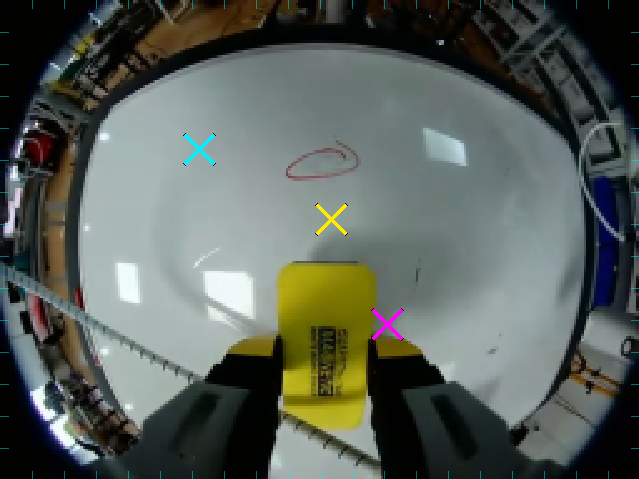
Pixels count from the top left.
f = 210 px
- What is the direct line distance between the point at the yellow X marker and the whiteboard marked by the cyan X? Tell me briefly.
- roughly 0.135 m
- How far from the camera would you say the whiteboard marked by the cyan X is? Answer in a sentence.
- I'd estimate 0.150 m.
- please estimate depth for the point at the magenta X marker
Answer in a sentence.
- Its depth is about 0.152 m.
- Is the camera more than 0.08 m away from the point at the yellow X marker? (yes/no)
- yes
